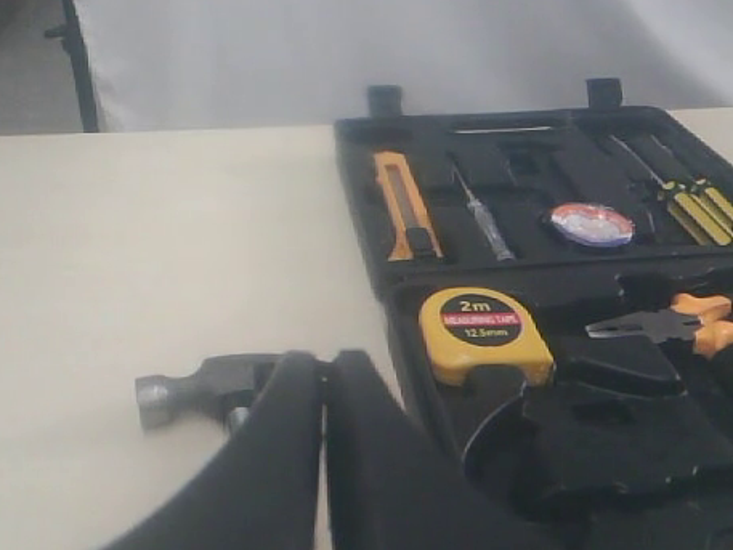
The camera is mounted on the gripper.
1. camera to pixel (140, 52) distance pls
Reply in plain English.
Around 65.7 centimeters.
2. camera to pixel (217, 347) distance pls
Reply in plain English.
Around 43.4 centimeters.
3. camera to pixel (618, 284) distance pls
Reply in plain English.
Around 44.5 centimeters.
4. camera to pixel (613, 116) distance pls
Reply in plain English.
Around 63.6 centimeters.
